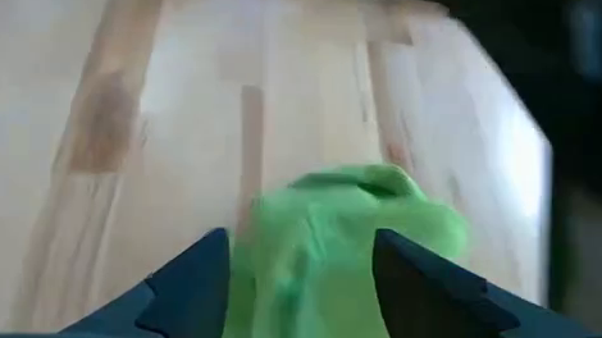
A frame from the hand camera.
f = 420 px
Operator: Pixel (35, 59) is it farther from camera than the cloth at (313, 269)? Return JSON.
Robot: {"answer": true}
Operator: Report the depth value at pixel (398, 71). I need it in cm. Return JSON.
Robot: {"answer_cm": 38.7}
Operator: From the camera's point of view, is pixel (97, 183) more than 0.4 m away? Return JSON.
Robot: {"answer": false}
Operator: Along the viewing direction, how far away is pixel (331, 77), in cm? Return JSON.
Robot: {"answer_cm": 36.4}
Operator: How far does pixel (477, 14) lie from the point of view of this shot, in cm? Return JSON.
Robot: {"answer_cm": 17.7}
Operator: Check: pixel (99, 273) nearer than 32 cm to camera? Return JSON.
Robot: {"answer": true}
